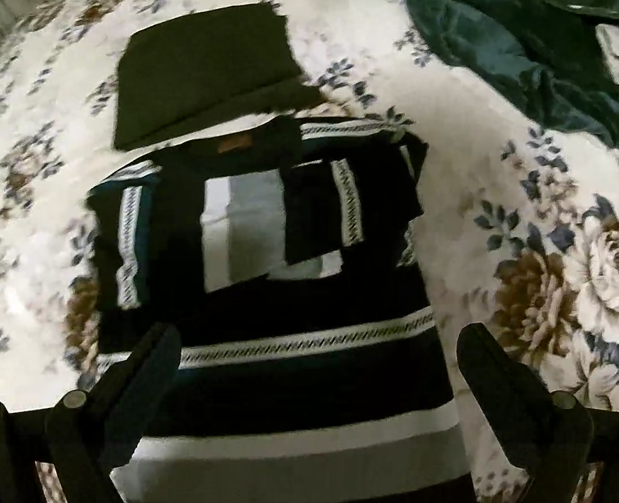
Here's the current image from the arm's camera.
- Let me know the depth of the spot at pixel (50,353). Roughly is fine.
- About 31 cm.
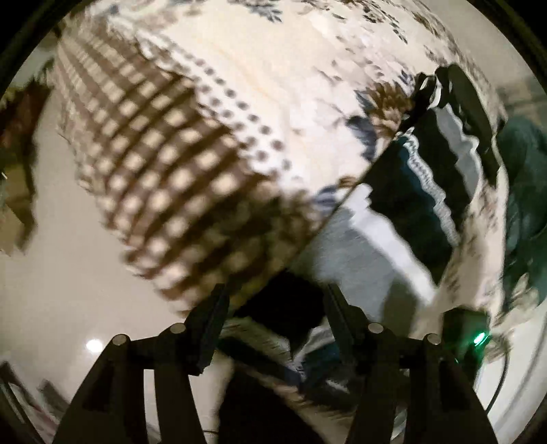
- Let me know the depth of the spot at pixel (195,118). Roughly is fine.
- About 16 cm.
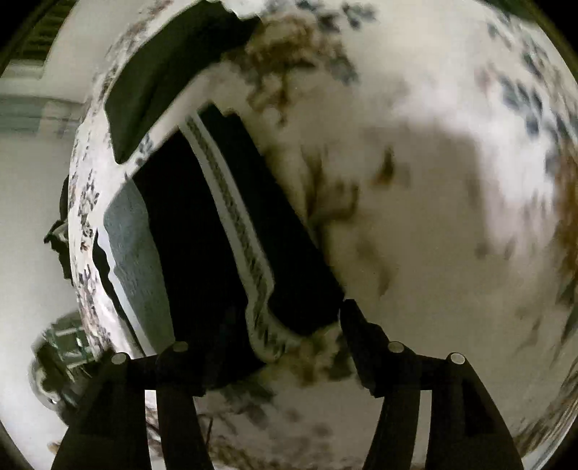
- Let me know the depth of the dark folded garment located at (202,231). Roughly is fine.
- About 14 cm.
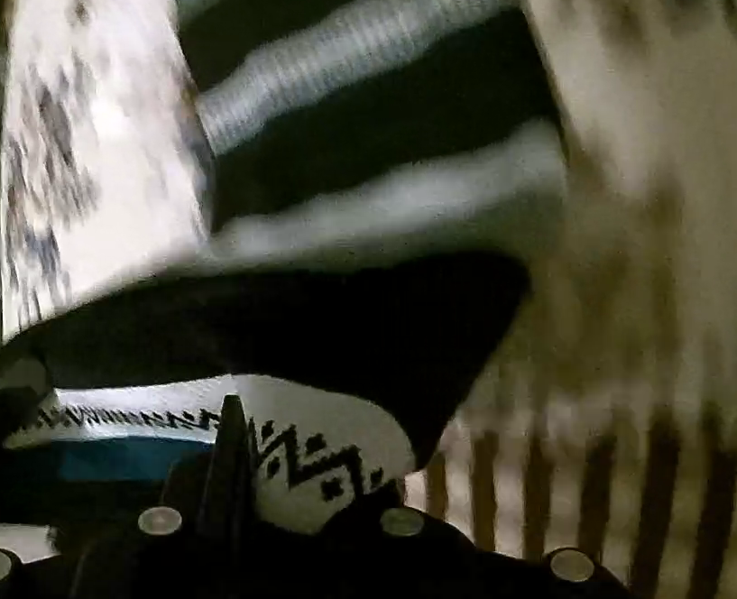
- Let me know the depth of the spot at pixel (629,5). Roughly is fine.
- About 21 cm.
